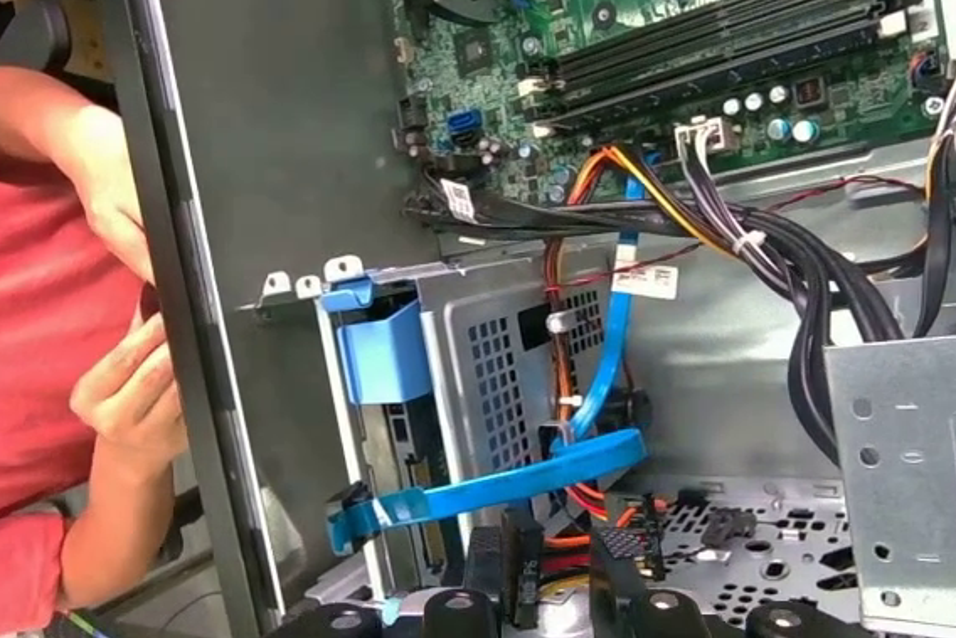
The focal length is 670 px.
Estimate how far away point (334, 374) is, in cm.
22.7
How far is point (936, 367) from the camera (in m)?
0.125
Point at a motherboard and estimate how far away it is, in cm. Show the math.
Location: (571, 21)
Endpoints: (394, 45), (945, 45)
Span in pixels = 945 - 394 = 551 px
Physical span ≈ 25.4 cm
Depth = focal length × physical span / span in pixels = 670 × 25.4 / 551 = 30.9 cm
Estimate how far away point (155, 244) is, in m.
0.240
